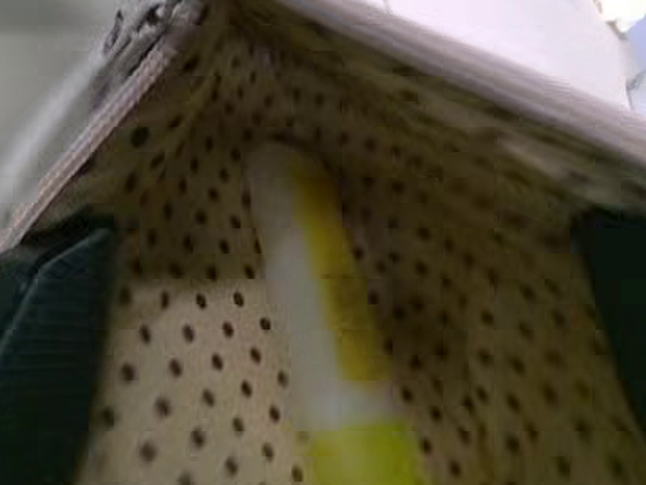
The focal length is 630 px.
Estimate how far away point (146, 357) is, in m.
0.107
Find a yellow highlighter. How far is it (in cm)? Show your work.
Pixel: (339, 379)
Opposite edges: (292, 380), (384, 359)
Size in pixels = √((384 − 292)² + (380 − 359)²) = 94 px
Real size ≈ 2.0 cm
Depth = focal length × real size ÷ size in pixels = 630 × 2.0 ÷ 94 = 13.4 cm
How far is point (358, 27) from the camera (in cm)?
6.9
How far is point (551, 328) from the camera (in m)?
0.105
